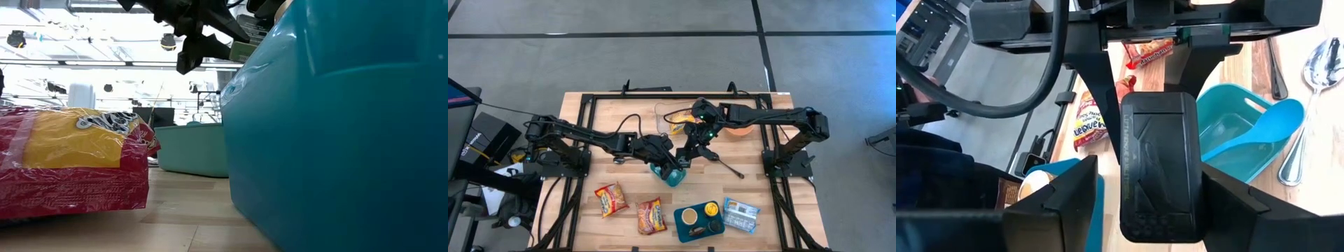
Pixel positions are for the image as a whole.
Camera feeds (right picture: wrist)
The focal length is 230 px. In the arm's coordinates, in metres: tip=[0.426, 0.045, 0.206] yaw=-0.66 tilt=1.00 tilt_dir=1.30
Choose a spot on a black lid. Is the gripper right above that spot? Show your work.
Black lid: at (1160, 161)
Where the gripper would land: (1221, 222)
Offset right in the picture ≈ 0.017 m, after correcting for the viewing angle (in raw pixels, the point is left of the landing spot)
Offset up in the picture ≈ -0.009 m, after correcting for the viewing angle (in raw pixels, the point is above the landing spot)
Picture right, in the arm's axes = (cos(yaw), sin(yaw)) = (cos(-0.66), sin(-0.66)) = (0.790, -0.613)
Picture up, in the arm's axes = (-sin(yaw), cos(yaw)) = (0.613, 0.790)
Move = offset right × picture right + offset up × picture up = 0.017 × (0.790, -0.613) + (-0.009) × (0.613, 0.790) = (0.008, -0.018) m
Target = tip + move = (0.426, 0.045) + (0.008, -0.018) = (0.434, 0.027) m
Distance to move = √(0.008² + (-0.018)²) = 0.01970 m
Lined up (within 0.02 m)? 0.01970 < 0.02, so yes
